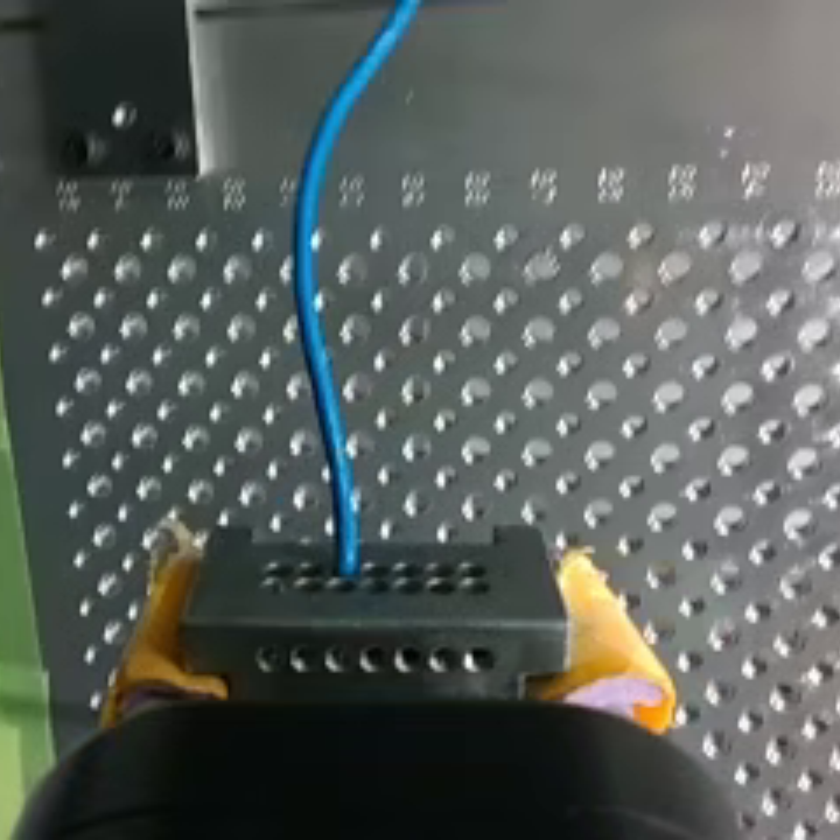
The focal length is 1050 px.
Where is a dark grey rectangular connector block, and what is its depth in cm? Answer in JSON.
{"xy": [442, 624], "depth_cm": 11.5}
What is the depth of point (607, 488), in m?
0.340
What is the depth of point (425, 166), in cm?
32.6
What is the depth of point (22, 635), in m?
0.416
